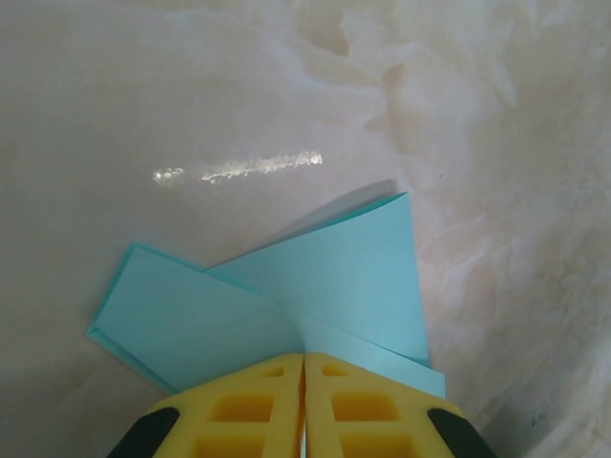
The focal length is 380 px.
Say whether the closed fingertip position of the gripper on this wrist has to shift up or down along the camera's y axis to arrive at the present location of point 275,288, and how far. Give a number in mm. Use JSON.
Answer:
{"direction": "up", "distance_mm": 21}

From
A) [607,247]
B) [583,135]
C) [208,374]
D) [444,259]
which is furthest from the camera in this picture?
[607,247]

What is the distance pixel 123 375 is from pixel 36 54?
0.189 feet

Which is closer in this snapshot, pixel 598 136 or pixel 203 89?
pixel 203 89

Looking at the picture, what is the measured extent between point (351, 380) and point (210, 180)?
0.160 feet

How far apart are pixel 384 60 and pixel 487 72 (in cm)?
4.2

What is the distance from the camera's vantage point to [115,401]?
0.073 meters

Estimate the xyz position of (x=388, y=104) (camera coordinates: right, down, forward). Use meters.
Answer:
(0.022, -0.032, 0.094)

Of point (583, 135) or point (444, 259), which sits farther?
point (583, 135)

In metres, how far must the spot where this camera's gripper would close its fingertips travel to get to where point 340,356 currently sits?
0.012

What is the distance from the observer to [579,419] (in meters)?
0.196

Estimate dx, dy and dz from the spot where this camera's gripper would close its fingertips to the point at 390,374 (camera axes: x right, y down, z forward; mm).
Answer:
(26, 8, 18)

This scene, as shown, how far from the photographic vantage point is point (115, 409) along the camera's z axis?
0.073 meters

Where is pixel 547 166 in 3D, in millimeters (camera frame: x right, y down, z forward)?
(92, -24, 138)

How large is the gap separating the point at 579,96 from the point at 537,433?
0.489 ft

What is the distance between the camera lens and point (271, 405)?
0.069 meters

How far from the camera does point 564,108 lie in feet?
0.452

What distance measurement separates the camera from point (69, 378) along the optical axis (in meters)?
0.068

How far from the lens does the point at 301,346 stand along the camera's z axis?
92 mm

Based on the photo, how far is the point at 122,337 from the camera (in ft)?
0.231

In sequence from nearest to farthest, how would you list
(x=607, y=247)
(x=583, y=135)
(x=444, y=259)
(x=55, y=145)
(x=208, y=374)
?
(x=55, y=145) < (x=208, y=374) < (x=444, y=259) < (x=583, y=135) < (x=607, y=247)

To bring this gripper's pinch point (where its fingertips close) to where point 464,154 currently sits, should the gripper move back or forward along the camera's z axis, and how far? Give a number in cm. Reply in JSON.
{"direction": "forward", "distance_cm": 1.9}

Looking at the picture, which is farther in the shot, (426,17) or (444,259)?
(444,259)

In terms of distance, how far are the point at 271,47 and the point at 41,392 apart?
0.256ft

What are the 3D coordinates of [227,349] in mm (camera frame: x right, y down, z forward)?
(-16, 26, 82)

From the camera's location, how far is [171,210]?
7.2cm
